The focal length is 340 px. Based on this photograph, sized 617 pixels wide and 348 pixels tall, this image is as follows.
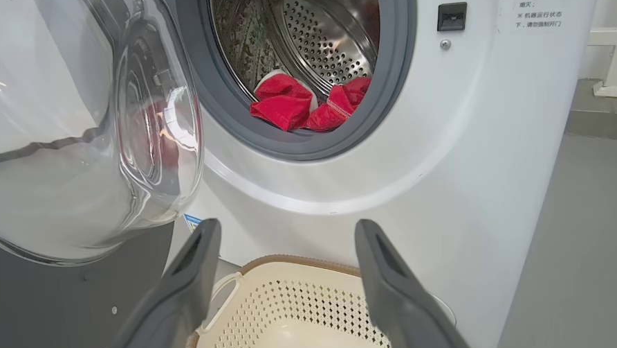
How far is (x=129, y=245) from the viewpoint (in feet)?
1.106

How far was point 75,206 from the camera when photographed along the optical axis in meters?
0.244

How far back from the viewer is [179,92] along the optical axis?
0.359 metres

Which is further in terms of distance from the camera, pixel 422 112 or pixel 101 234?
pixel 422 112

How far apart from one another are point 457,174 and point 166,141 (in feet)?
0.968

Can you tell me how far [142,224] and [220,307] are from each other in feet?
0.774

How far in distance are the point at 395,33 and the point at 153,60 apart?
232mm

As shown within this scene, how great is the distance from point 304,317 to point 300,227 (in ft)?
0.602

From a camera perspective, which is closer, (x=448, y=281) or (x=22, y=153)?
(x=22, y=153)

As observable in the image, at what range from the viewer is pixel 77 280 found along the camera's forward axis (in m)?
0.263

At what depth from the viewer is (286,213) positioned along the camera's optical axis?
52.8 centimetres

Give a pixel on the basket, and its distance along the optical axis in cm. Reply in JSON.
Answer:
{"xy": [277, 312], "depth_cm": 59.1}

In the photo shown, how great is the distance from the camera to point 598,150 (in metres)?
0.934

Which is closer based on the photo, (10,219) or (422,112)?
(10,219)

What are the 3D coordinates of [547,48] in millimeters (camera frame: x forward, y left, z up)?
(275, -177, 93)

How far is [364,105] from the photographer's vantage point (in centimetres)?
39.0

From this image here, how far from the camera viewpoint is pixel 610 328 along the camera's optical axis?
0.528 meters

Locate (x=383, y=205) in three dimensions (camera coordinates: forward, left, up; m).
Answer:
(0.426, -0.090, -0.039)
